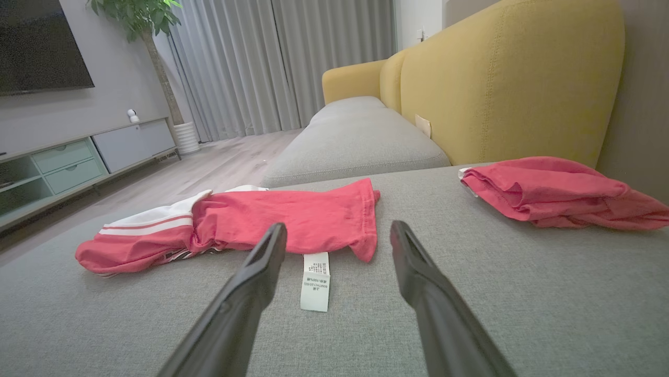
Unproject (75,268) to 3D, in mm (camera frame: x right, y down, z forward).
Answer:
(-365, 83, 346)

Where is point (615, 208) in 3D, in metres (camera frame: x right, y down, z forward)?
(0.281, -0.001, 0.244)

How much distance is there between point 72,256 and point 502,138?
84.8 cm

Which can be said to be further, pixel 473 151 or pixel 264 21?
pixel 264 21

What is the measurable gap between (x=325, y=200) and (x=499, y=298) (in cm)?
21.3

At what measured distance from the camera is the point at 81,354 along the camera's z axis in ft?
0.733

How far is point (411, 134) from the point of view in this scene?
34.19 inches

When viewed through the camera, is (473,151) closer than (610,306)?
No

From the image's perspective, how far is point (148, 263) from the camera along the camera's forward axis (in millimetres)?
306

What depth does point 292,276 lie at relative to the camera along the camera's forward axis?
0.862 feet

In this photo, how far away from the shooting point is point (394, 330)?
20.1 cm

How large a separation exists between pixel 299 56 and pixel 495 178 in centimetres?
385.6

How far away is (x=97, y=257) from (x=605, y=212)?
570mm

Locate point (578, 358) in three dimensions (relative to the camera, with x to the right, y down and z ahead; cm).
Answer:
(16.2, 9.9, 16.2)

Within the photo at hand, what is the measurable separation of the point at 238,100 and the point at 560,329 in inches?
168.63

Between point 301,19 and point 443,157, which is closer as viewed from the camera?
point 443,157

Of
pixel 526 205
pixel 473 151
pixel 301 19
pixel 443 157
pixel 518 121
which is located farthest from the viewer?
pixel 301 19

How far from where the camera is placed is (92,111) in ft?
7.810

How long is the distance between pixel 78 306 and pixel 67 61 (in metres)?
3.022

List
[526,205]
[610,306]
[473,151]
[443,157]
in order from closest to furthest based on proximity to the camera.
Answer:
[610,306], [526,205], [473,151], [443,157]

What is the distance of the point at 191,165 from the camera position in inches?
106.18

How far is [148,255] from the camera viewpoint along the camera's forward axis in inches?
12.03

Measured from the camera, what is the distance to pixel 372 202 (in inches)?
13.30
